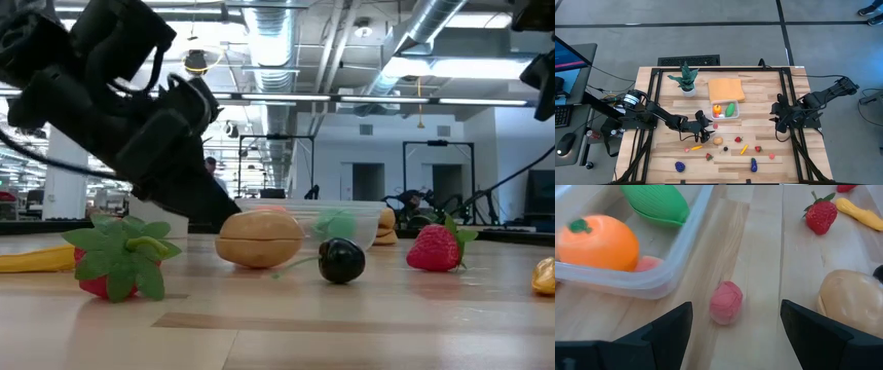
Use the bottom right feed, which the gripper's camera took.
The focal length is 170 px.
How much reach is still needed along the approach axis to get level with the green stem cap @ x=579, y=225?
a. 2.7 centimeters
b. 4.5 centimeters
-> a
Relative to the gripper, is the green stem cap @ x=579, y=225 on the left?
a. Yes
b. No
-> a
